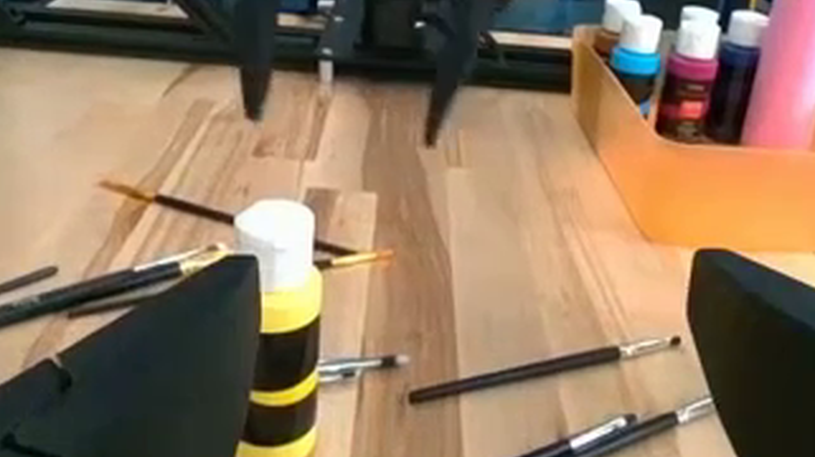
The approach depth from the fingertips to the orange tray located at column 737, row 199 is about 335 mm.
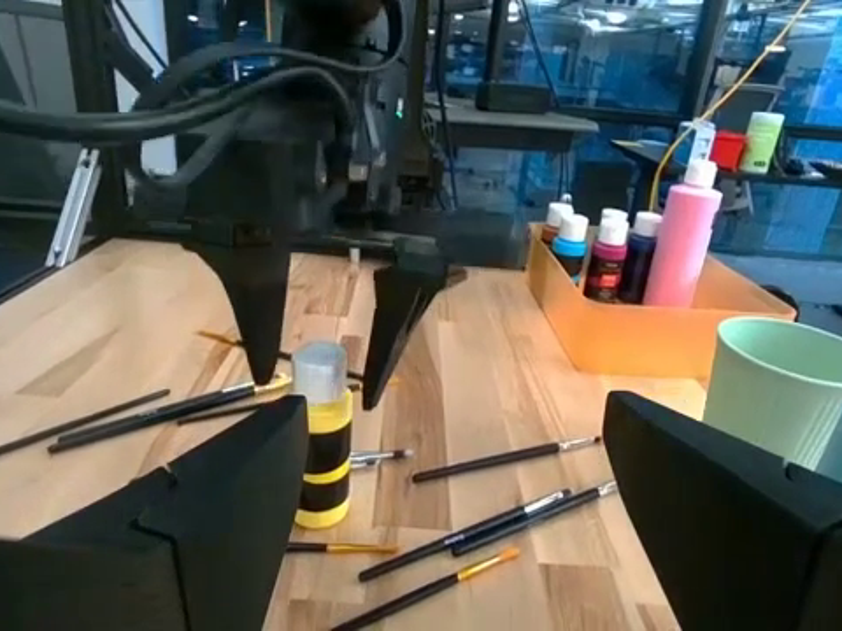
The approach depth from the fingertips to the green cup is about 163 mm.
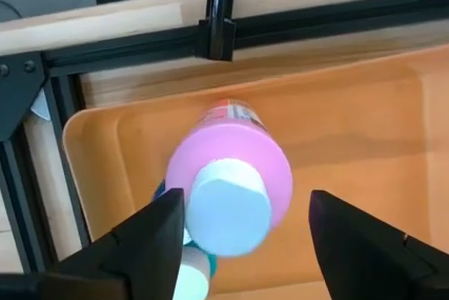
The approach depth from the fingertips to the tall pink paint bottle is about 10 mm.
